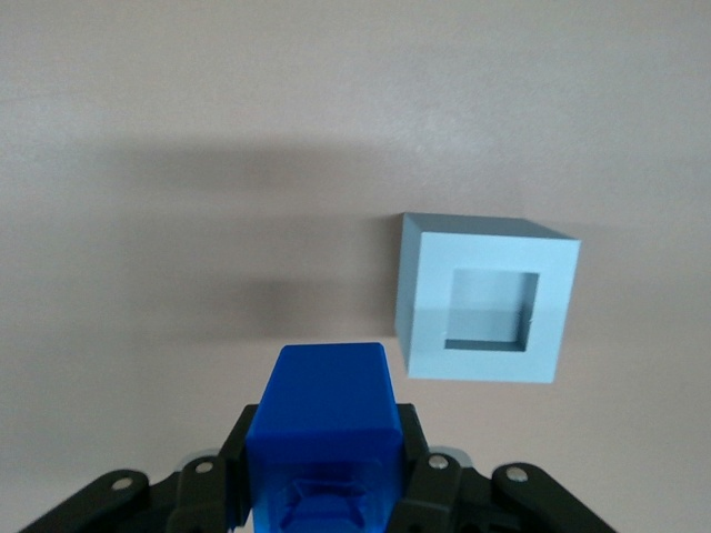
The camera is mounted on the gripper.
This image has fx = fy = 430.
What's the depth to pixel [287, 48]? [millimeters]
Looks like 284 millimeters.
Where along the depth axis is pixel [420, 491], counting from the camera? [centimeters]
It's about 9.4 centimeters away.
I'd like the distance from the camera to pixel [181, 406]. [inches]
It's about 13.6 inches away.
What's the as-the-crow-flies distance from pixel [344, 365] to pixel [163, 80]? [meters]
Around 0.241 meters.
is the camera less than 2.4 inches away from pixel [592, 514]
No.
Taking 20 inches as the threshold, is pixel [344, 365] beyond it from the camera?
No.
